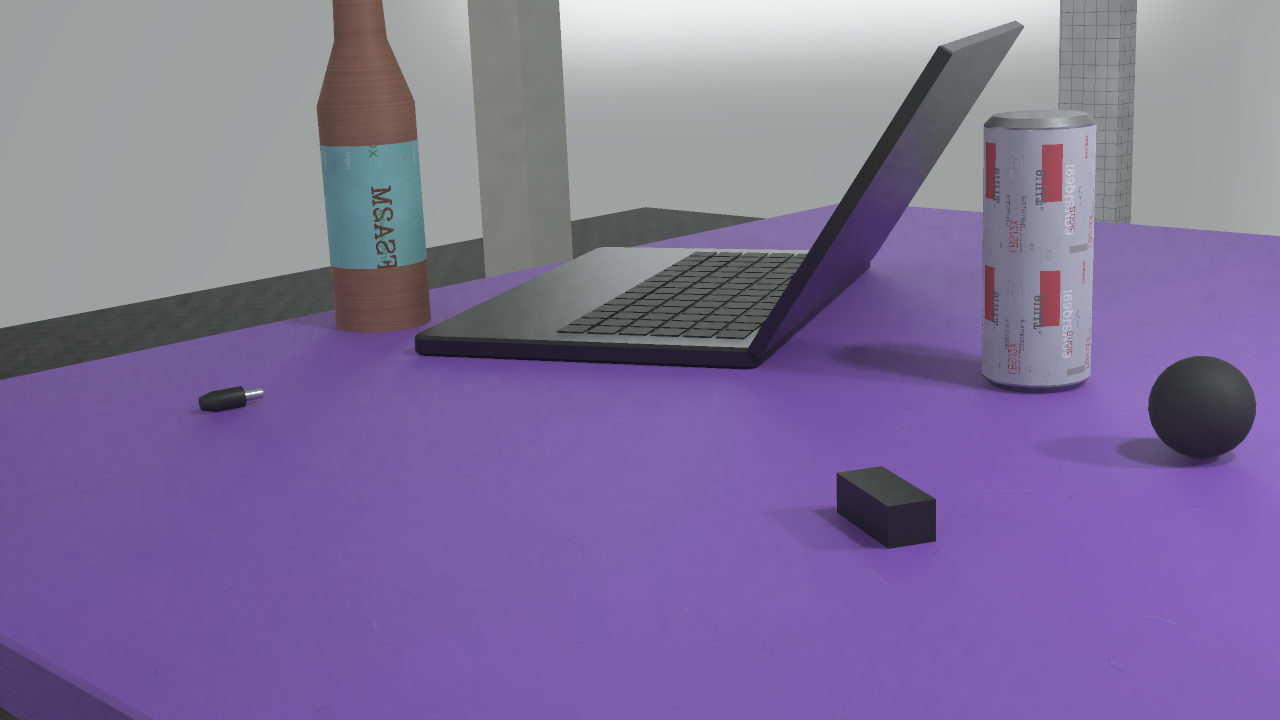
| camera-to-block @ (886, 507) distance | 58.2 centimetres. |
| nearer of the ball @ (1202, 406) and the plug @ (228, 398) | The ball. |
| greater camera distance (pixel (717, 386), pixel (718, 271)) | Pixel (718, 271). |
